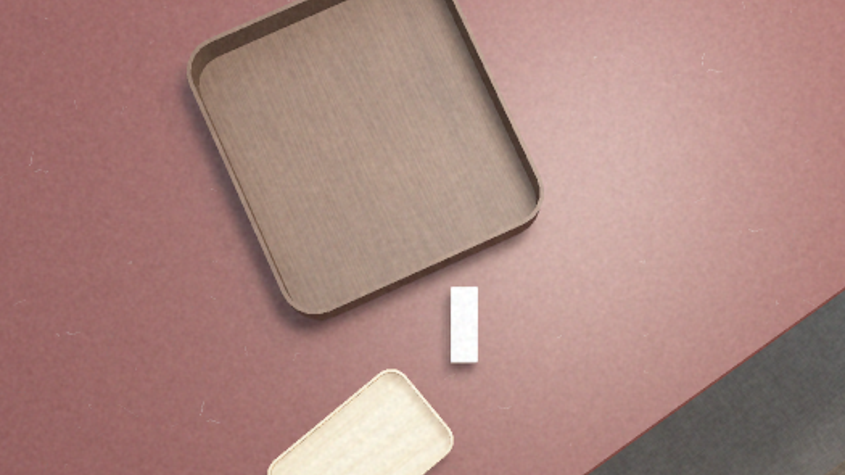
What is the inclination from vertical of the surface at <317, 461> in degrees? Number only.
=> 90
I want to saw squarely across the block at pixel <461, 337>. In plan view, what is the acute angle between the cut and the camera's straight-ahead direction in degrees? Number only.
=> 90
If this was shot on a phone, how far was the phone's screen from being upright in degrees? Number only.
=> 80
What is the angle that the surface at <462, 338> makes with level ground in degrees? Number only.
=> 0
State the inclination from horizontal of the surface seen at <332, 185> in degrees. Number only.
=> 0
